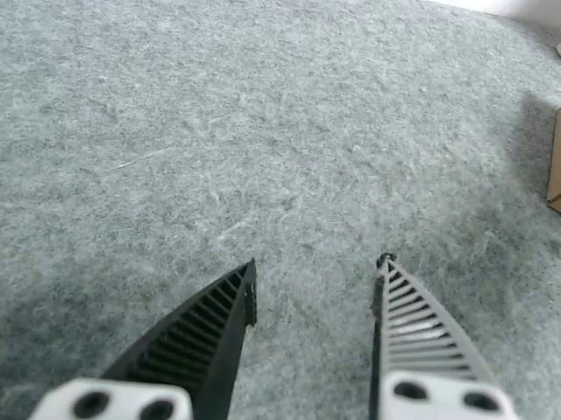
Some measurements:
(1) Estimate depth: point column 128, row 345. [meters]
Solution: The camera is 0.164 meters from point column 128, row 345.
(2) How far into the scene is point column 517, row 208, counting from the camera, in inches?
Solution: 11.2 inches or so.
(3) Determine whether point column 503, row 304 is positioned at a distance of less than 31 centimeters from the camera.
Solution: yes
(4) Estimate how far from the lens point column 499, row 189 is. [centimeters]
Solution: Estimated at 29.2 centimeters.
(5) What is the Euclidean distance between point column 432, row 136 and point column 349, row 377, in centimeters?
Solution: About 20.0 centimeters apart.
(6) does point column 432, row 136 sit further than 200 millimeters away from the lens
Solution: yes
